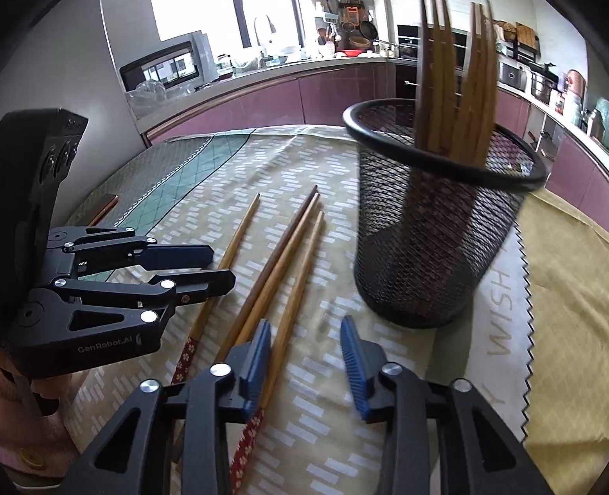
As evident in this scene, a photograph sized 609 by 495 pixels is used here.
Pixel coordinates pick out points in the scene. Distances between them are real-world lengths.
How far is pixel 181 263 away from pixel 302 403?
0.409 ft

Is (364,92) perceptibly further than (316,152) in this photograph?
Yes

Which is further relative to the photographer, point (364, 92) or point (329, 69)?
point (364, 92)

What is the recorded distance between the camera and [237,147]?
31.5cm

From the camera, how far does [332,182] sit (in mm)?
223

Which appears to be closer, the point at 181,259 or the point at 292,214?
the point at 181,259

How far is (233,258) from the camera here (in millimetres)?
173

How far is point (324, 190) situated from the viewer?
8.50 inches

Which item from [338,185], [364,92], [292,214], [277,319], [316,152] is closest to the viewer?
[277,319]

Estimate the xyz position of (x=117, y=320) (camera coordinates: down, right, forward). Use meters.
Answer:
(0.029, -0.080, 0.076)

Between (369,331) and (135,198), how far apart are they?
352 millimetres

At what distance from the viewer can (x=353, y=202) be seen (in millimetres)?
198

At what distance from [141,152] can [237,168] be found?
0.371 m

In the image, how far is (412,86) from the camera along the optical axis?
1.625 meters

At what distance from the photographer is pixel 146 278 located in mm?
172

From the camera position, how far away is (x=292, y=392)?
0.339 ft

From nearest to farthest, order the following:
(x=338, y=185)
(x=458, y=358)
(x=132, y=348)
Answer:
(x=132, y=348) < (x=458, y=358) < (x=338, y=185)

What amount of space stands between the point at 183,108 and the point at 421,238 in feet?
2.414

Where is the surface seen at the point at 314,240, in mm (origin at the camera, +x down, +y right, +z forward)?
(-5, 7, 170)

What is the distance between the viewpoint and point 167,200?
0.256 metres

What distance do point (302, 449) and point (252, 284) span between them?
0.346ft

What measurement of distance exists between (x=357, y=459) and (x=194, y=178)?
1.063ft

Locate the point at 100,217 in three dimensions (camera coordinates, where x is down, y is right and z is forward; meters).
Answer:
(-0.055, -0.319, 0.274)
